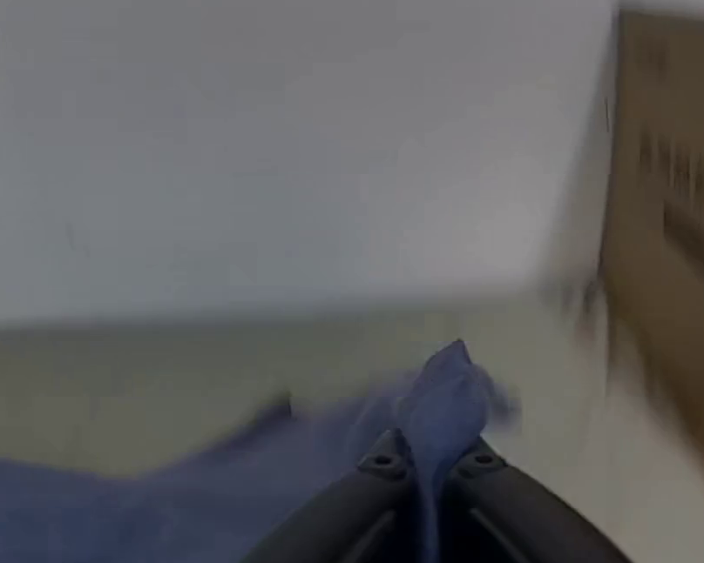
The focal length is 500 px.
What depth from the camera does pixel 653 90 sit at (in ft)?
1.735

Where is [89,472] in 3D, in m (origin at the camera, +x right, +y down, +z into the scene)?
(-0.347, 0.253, 0.569)

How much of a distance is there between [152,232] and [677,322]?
808 millimetres

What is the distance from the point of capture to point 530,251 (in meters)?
0.798

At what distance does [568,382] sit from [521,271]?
0.259 m

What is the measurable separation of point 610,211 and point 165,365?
2.497 feet

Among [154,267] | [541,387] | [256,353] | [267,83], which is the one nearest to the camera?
[541,387]

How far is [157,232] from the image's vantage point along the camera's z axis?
0.799m

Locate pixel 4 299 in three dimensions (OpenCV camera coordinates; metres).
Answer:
(-0.734, 0.056, 0.892)

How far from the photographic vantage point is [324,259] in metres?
0.816

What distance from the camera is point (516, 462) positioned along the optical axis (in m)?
0.517

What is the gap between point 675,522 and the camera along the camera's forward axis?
400 mm

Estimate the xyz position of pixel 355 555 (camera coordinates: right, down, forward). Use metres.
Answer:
(-0.001, 0.044, 0.072)

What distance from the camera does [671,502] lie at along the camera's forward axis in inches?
16.56

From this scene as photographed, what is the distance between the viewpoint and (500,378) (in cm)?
63.9

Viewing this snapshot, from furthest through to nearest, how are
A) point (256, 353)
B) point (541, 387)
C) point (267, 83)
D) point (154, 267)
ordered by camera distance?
point (154, 267)
point (256, 353)
point (267, 83)
point (541, 387)

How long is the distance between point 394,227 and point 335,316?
17.7cm

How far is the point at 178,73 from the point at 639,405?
0.787m

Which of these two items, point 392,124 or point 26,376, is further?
point 26,376

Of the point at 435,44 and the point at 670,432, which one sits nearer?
the point at 670,432

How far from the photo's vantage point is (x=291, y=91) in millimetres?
674

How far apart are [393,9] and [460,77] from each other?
5.47 inches
